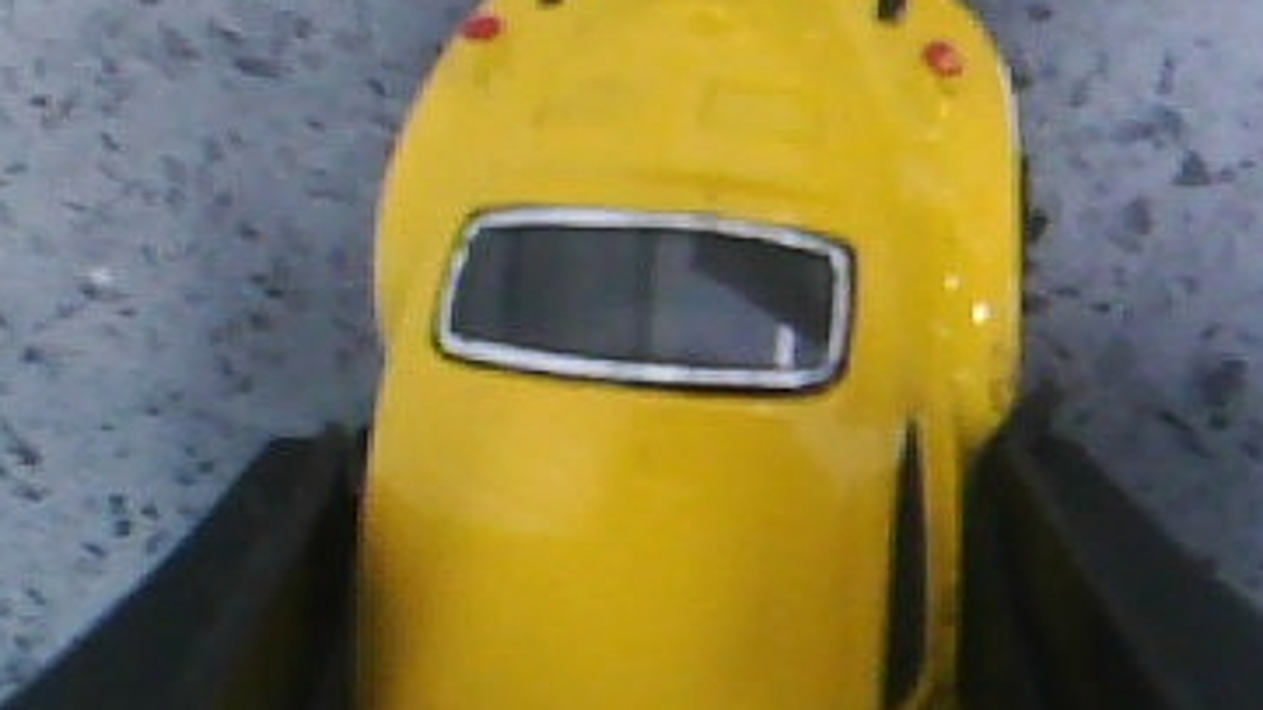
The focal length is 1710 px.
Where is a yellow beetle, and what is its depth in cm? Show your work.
Position in the image: (697, 250)
Edge pixels: (367, 497), (957, 526)
Apparent span = √((957 − 367)² + (526 − 497)²) = 591 px
Physical span ≈ 3.8 cm
Depth = focal length × physical span / apparent span = 1710 × 3.8 / 591 = 11.0 cm
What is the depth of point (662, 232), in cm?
10.7
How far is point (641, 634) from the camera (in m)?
0.100
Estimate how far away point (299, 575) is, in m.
0.099
